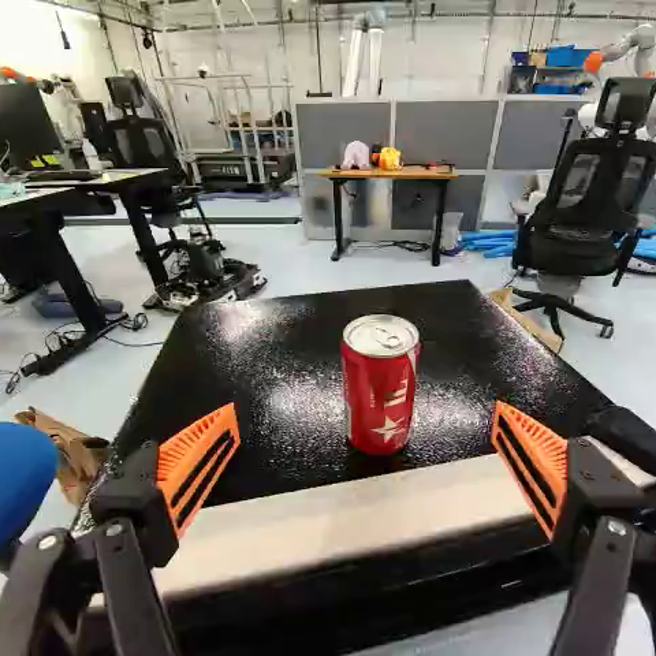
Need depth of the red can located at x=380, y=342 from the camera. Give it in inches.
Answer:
9.0
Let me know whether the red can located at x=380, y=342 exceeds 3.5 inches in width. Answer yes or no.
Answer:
No
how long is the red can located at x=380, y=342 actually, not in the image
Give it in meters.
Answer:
0.112
